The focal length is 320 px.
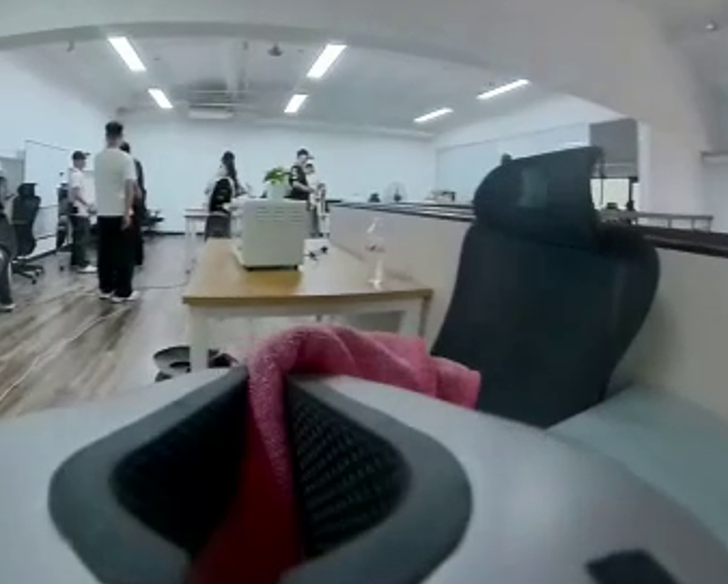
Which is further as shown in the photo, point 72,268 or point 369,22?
point 72,268

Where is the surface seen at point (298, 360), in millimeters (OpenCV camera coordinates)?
(-21, 24, 110)

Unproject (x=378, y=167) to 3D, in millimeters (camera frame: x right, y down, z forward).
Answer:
(295, -2047, 5219)

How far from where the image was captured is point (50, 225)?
9.329 feet

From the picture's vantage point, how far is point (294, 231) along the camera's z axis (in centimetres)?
119.8

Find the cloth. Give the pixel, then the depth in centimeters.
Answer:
(270, 498), 10.3 centimeters

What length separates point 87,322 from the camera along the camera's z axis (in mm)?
1998

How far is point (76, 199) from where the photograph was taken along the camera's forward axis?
9.007 ft

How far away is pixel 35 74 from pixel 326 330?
4823 mm

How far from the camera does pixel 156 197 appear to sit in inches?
168.65

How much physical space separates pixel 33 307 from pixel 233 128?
12.355 ft

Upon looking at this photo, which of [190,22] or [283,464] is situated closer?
[283,464]

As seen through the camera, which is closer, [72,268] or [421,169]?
[72,268]

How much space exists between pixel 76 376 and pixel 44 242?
9.800ft

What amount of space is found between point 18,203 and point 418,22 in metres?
4.255

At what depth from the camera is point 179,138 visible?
404.5 centimetres

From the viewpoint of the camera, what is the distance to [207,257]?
4.364 ft

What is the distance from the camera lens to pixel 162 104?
3691mm
